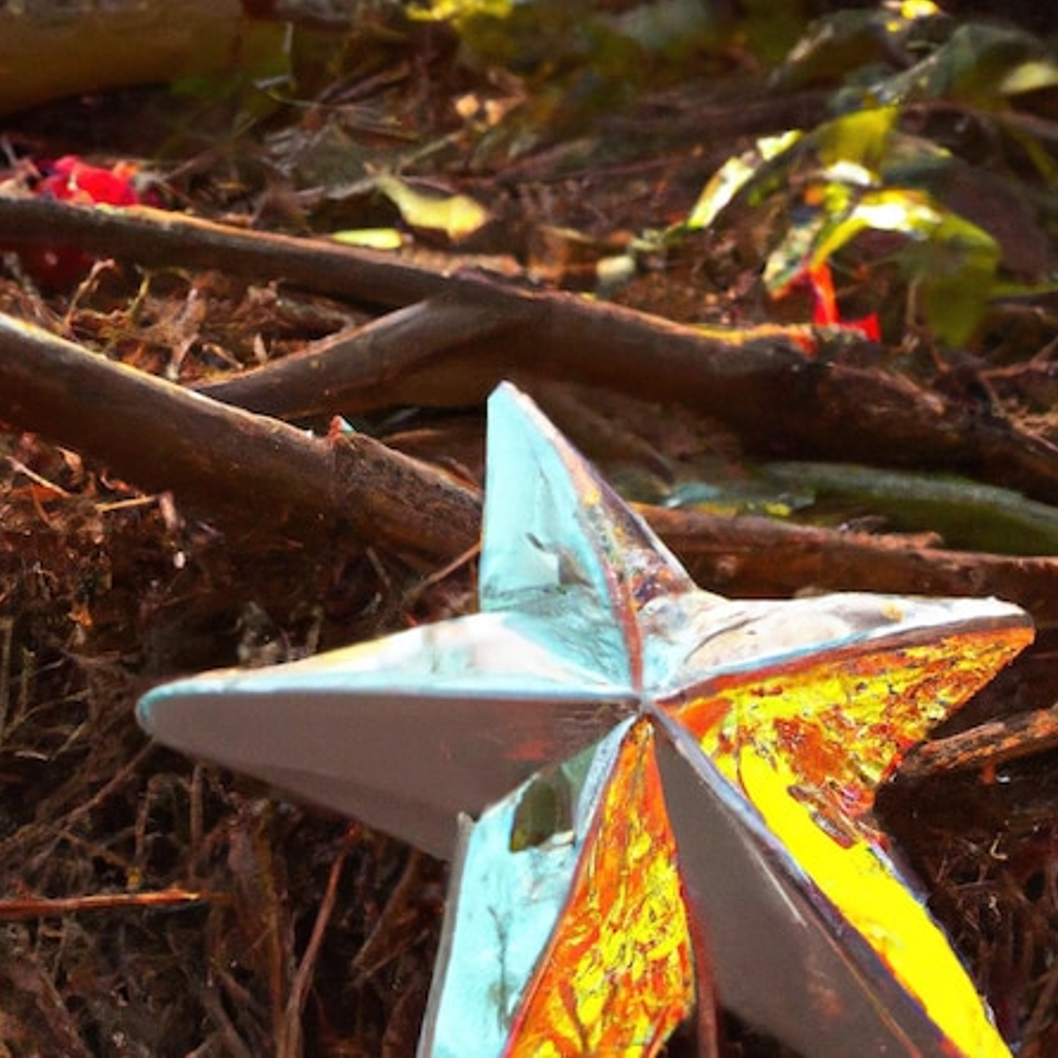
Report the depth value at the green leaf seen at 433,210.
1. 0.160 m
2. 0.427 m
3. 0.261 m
2.
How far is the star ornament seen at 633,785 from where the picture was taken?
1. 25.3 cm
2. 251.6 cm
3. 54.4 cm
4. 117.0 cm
1.
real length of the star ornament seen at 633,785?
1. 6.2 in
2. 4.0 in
2.
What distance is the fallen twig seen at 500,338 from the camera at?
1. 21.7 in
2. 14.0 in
2.
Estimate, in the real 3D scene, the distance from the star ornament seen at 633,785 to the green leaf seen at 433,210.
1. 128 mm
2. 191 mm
2.
